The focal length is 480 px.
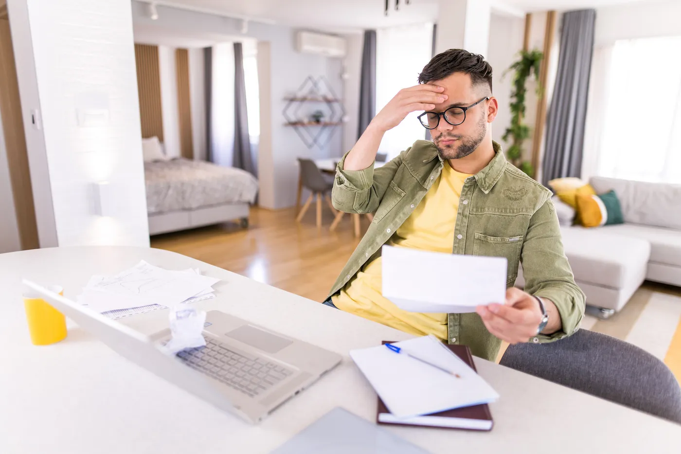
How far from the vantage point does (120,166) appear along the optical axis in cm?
277

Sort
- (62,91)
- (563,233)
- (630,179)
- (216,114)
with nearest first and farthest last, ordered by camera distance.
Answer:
1. (62,91)
2. (563,233)
3. (630,179)
4. (216,114)

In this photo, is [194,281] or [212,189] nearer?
[194,281]

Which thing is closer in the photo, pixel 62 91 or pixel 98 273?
pixel 98 273

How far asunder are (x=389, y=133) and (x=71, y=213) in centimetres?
439

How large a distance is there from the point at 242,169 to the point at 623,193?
470 cm

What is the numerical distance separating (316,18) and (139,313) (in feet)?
16.3

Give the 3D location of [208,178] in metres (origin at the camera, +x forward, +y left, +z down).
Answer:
(5.03, 1.37, -0.51)

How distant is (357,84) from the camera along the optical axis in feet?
22.2

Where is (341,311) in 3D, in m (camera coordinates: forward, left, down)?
(1.28, 0.00, 0.22)

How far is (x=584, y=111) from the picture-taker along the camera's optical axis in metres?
4.96

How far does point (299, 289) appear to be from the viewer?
11.6 feet

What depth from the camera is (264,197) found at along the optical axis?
6512mm

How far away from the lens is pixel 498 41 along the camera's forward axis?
5.51 metres

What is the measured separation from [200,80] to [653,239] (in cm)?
627

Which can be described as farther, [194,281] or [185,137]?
[185,137]

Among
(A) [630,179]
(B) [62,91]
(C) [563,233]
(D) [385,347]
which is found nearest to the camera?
(D) [385,347]

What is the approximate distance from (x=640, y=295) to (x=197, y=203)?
398 cm

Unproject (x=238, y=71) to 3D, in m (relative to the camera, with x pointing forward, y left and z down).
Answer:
(6.49, 1.37, -2.09)

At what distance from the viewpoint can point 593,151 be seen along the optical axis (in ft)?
16.6

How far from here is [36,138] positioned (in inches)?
98.7

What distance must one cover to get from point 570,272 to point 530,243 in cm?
13

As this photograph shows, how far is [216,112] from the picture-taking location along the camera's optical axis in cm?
712
